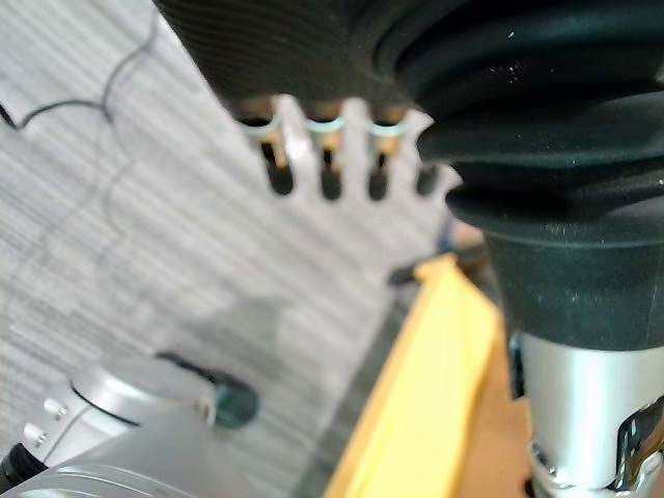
[request] At what distance from the camera does the surface at (40, 226) appear, in cm?
[reply] 44.8
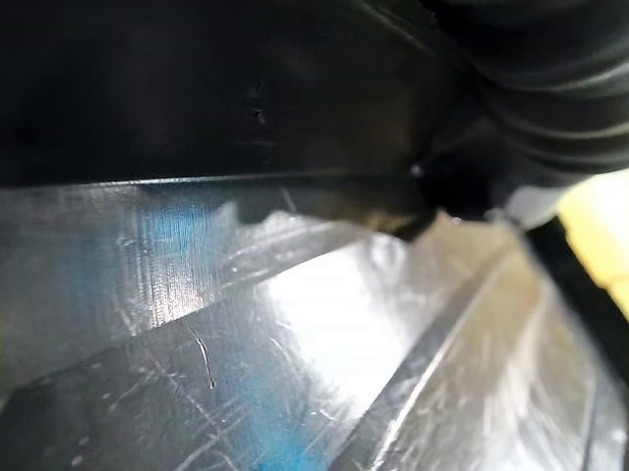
[request] At what distance from the camera does the surface at (23, 89) appear, in cm?
[reply] 7.7
